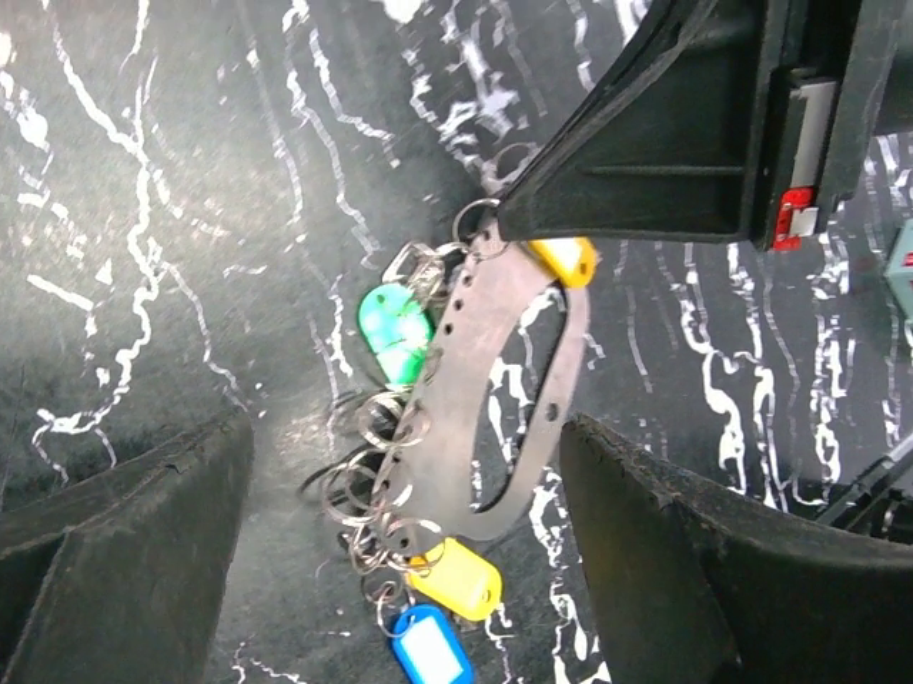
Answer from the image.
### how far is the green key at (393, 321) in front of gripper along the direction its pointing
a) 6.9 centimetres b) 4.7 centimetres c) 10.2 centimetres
a

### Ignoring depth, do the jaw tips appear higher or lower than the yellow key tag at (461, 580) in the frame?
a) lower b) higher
b

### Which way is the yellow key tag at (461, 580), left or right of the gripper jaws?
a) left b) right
b

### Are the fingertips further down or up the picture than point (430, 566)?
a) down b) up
b

